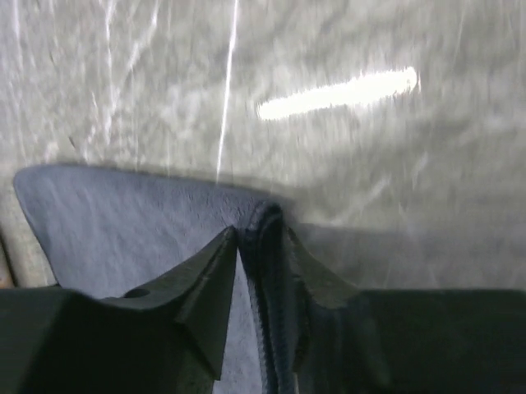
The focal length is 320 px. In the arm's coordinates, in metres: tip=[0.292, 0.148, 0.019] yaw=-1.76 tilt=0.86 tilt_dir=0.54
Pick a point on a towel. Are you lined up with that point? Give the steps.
Towel: at (115, 222)
Spot straight below the gripper: (257, 235)
Error right in the picture ≈ -0.132 m
Error up in the picture ≈ -0.022 m (measured in the arm's xy plane; from this camera angle, the point appears above the landing spot)
Picture right, in the arm's axes = (cos(yaw), sin(yaw)) = (cos(-1.76), sin(-1.76)) = (-0.188, -0.982)
Picture up, in the arm's axes = (-sin(yaw), cos(yaw)) = (0.982, -0.188)
Move = error right × picture right + error up × picture up = -0.132 × (-0.188, -0.982) + (-0.022) × (0.982, -0.188) = (0.003, 0.134) m
Goal = tip + move = (0.292, 0.148) + (0.003, 0.134) = (0.295, 0.282) m
Distance to move = √(0.003² + 0.134²) = 0.134 m
Lined up (within 0.02 m)? 0.134 ≥ 0.02, so no
